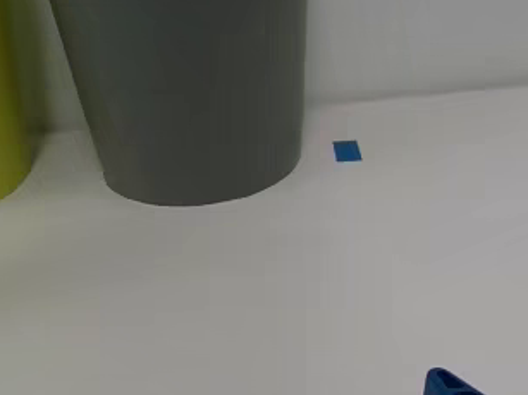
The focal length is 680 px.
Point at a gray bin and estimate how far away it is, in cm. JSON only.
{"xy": [181, 11], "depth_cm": 40.1}
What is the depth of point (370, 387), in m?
0.304
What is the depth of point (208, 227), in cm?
44.7
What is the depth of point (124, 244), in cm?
44.0
